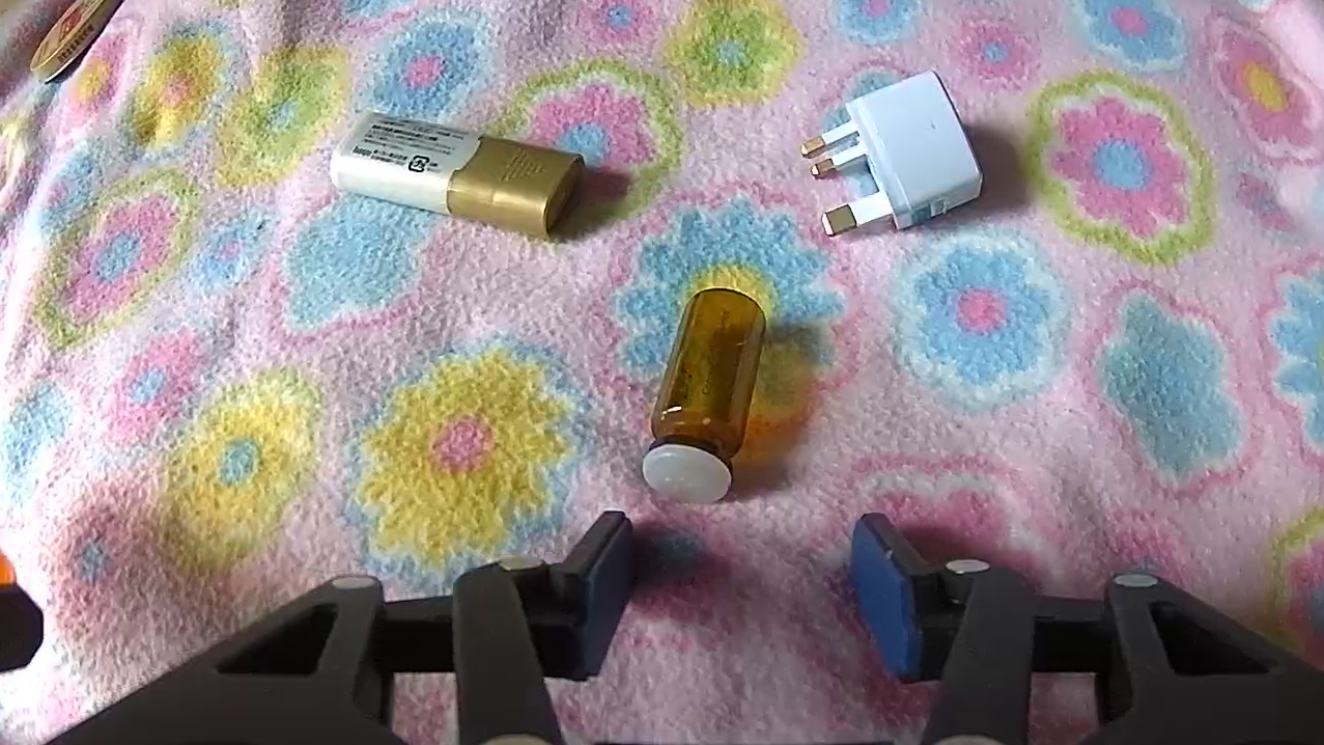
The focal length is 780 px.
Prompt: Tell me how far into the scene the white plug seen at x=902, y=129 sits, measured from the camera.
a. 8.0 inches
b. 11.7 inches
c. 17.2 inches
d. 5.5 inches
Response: a.

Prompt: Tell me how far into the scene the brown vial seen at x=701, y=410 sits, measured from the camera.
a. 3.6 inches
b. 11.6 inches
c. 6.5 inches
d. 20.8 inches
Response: c.

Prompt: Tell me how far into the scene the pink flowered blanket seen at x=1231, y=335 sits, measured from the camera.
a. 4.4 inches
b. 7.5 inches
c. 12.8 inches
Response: b.

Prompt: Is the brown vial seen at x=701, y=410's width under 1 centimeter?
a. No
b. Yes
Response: a.

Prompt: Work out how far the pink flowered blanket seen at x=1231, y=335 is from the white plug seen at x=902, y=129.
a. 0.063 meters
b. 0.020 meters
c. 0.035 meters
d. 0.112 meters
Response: d.

